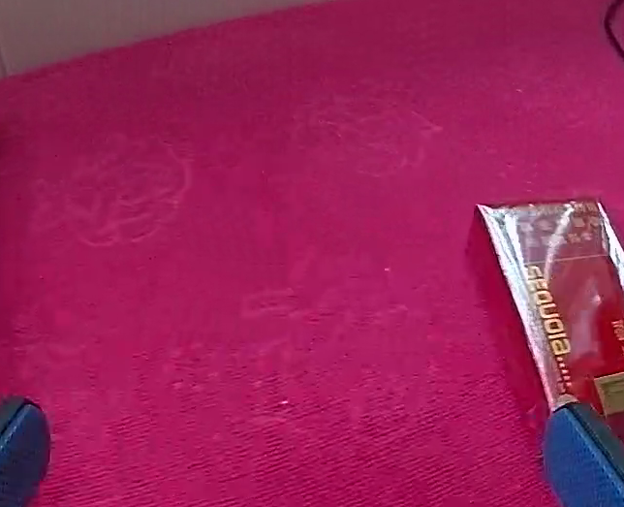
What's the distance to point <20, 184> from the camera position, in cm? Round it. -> Approximately 24 centimetres.
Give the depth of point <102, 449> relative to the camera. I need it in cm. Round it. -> Approximately 16 centimetres.
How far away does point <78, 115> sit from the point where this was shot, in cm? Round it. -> Approximately 27 centimetres.
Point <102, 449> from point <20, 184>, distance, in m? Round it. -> Approximately 0.13 metres.
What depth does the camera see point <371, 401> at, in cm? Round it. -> Approximately 18 centimetres.
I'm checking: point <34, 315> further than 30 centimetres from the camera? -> No.
